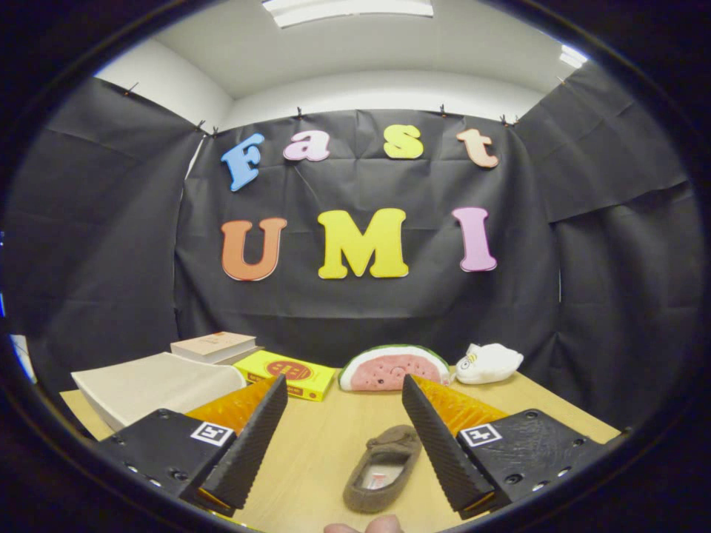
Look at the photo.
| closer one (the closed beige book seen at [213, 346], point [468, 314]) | The closed beige book seen at [213, 346] |
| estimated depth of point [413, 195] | 38 inches |
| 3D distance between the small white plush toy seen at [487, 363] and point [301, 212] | 37 inches |
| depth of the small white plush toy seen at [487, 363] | 21 inches |
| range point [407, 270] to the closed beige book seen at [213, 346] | 30 inches |
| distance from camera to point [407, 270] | 37 inches |
